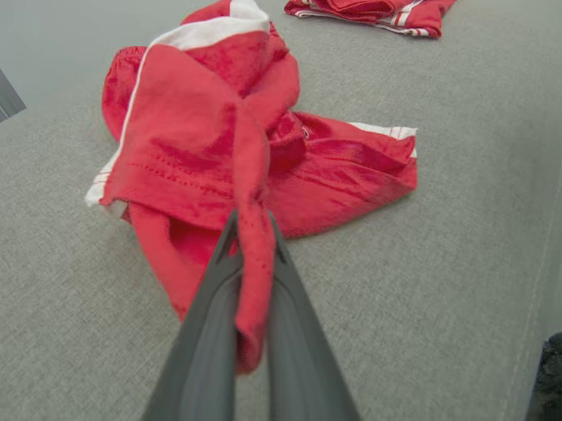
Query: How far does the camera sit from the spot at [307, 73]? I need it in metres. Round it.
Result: about 0.29 metres
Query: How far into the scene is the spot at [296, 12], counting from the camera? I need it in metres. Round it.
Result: about 0.39 metres
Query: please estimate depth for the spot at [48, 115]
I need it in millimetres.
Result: about 272 millimetres
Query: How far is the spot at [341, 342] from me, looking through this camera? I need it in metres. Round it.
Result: about 0.15 metres
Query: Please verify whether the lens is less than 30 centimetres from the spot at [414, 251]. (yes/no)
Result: yes
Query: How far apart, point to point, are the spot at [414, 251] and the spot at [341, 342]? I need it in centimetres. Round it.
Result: about 7 centimetres
